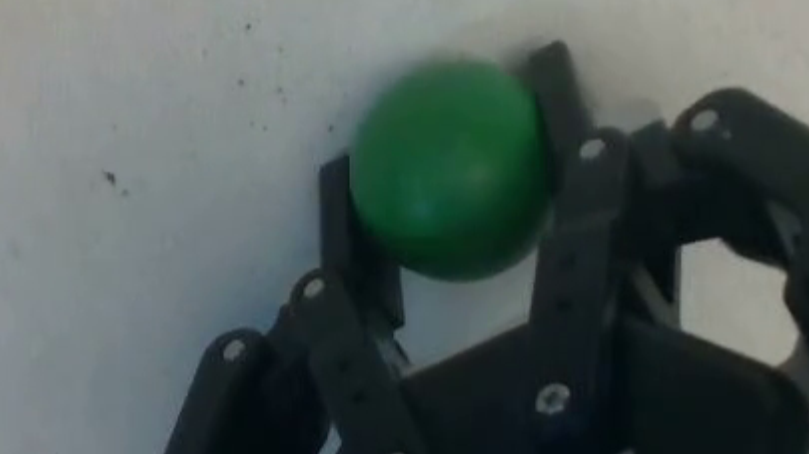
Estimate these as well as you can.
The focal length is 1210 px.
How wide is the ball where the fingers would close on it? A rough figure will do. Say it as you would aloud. Four centimetres.
